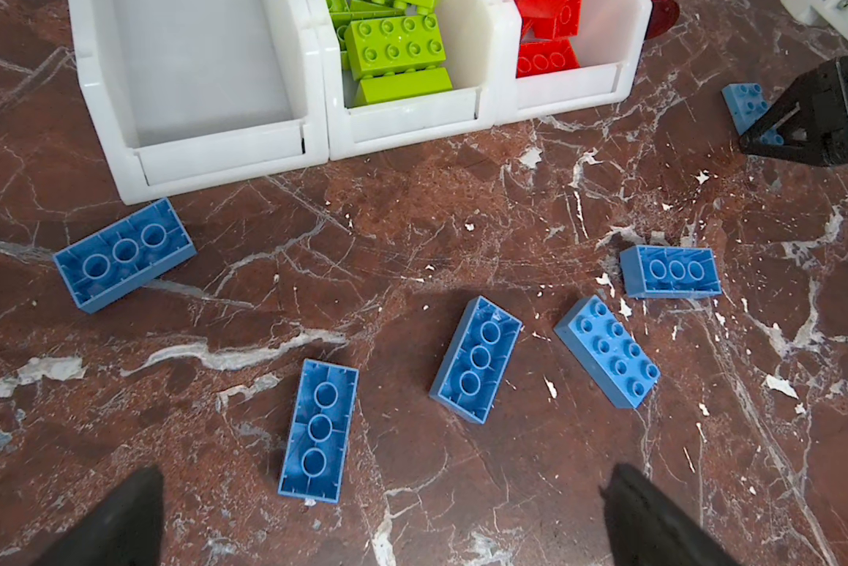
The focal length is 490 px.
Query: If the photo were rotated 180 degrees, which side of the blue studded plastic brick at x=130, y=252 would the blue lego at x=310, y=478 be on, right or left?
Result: Left.
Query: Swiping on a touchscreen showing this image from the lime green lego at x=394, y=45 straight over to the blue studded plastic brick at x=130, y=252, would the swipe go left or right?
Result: Left.
